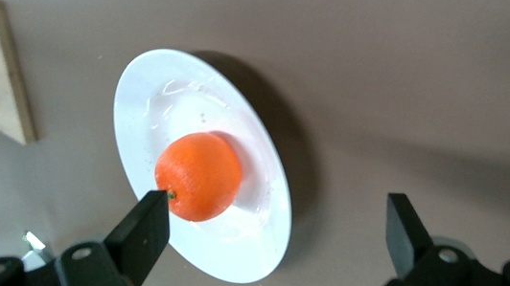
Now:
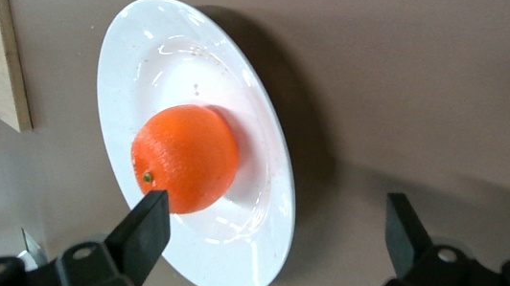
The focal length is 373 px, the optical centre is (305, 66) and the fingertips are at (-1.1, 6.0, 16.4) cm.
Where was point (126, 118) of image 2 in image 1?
[140, 139]
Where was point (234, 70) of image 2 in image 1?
[235, 105]
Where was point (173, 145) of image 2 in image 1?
[192, 170]
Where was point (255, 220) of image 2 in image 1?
[258, 221]
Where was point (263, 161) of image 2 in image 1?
[262, 175]
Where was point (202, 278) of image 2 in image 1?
[216, 269]
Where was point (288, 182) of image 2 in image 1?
[285, 195]
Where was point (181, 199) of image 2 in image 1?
[200, 211]
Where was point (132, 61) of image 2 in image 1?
[144, 96]
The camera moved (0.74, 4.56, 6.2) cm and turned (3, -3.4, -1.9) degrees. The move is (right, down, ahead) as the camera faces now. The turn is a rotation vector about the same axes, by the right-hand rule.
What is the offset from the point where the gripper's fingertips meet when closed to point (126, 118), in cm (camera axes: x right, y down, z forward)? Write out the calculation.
Match in image 1: (140, 139)
Lens distortion: small
Corrected for the turn = (140, 139) rotated by (-3, 3.4, 1.9) degrees = (162, 152)
Disparity in x = 162 − 126 = 36 px
Pixels from centre = 162 − 305 = -143 px
Depth = (focal length × move right − pixels from centre × move ahead) ÷ disparity = (373 × 0.74 − (-143) × 6.2) ÷ 36 = (276.02 − (-886.6)) ÷ 36 = 1162.62 ÷ 36 = 32.3 cm
Right of the camera = (x − centre x) × depth ÷ focal length = (126 − 305) × 32.3 ÷ 373 = -15.5 cm
Down from the camera = (y − centre y) × depth ÷ focal length = (118 − 66) × 32.3 ÷ 373 = 4.5 cm
From the fingertips = (right, down, depth) − fingertips = (-15.5, 4.5, 32.3) − (-1.1, 6.0, 16.4) = (-14.4, -1.5, 15.9) cm
Would the fingertips close on that exact spot? no
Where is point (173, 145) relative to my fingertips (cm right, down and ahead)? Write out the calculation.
Match in image 1: (192, 170)
Lens distortion: small
Corrected for the turn = (192, 170) rotated by (-3, 3.4, 1.9) degrees = (211, 186)
Disparity in y = 186 − 145 = 41 px
Pixels from centre = 186 − 66 = 120 px
Depth = (focal length × move down − pixels from centre × move ahead) ÷ disparity = (373 × 4.56 − 120 × 6.2) ÷ 41 = (1700.88 − 744) ÷ 41 = 956.88 ÷ 41 = 23.3 cm
Right of the camera = (x − centre x) × depth ÷ focal length = (173 − 305) × 23.3 ÷ 373 = -8.2 cm
Down from the camera = (y − centre y) × depth ÷ focal length = (145 − 66) × 23.3 ÷ 373 = 4.9 cm
From the fingertips = (right, down, depth) − fingertips = (-8.2, 4.9, 23.3) − (-1.1, 6.0, 16.4) = (-7.1, -1.1, 6.9) cm
Would the fingertips close on that exact spot? no
